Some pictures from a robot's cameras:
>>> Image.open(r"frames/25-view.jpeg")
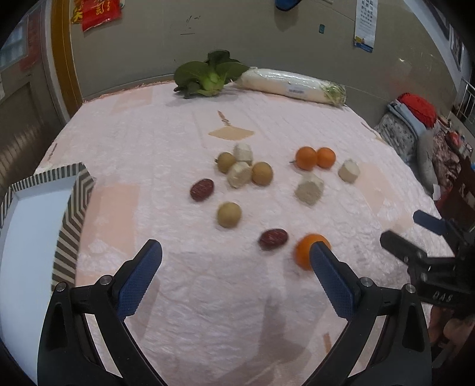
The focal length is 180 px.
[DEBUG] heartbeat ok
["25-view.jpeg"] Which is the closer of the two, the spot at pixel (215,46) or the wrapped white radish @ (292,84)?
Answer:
The wrapped white radish @ (292,84)
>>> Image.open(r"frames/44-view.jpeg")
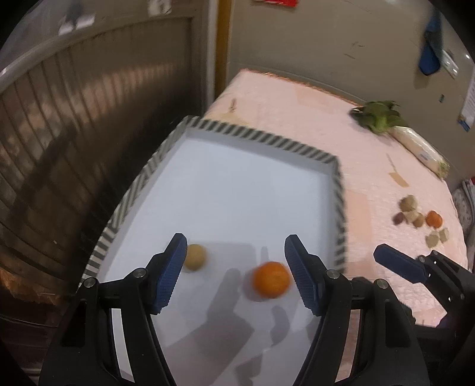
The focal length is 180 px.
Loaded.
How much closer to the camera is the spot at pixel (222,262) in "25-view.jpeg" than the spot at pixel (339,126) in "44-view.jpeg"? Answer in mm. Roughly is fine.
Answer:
197 mm
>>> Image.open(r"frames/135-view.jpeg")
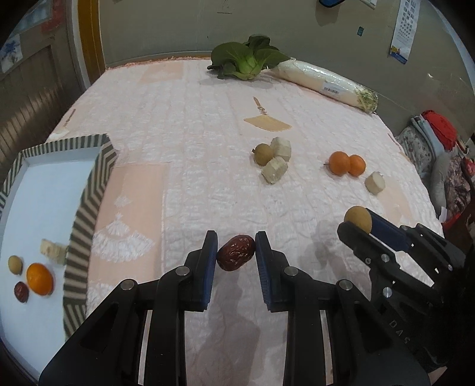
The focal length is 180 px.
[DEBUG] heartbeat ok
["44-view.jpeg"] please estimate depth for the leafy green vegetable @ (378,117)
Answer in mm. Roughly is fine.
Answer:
339 mm
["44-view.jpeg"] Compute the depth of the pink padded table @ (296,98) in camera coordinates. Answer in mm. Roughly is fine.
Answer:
408 mm
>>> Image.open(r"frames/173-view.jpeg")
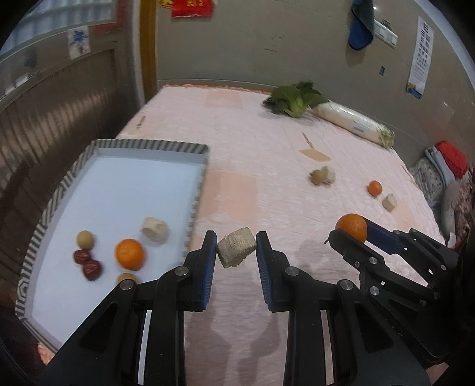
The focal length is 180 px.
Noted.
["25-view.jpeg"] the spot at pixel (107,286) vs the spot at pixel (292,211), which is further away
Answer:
The spot at pixel (292,211)
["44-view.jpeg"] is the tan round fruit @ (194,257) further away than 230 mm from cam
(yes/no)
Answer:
No
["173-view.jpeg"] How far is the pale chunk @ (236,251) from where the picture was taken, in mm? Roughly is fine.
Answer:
106 mm
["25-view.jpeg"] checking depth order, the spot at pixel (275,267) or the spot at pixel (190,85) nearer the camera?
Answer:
The spot at pixel (275,267)
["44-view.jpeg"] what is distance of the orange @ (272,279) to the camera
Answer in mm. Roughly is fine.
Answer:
137 mm
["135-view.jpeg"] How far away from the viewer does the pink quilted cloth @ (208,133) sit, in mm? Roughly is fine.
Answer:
237 mm
